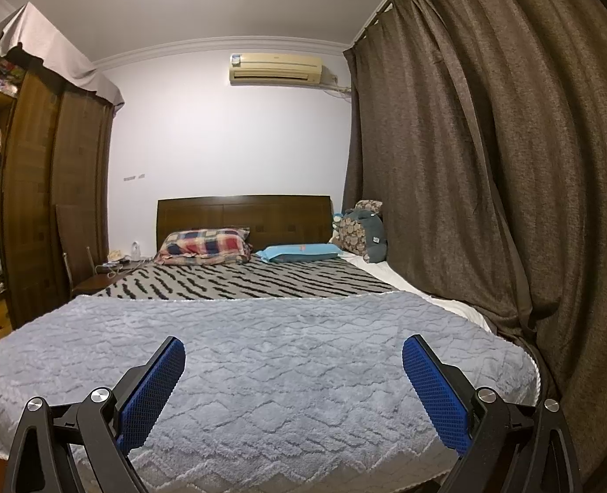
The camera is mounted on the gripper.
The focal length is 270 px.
camera-to-point (71, 309) distance: 71.6 cm
deeper object, point (96, 281) vs point (133, 79): point (133, 79)
est. distance point (263, 477) to point (96, 281): 180.6 cm
more distant: point (465, 189) or point (70, 242): point (70, 242)
larger camera distance point (362, 418) or point (263, 477): point (362, 418)
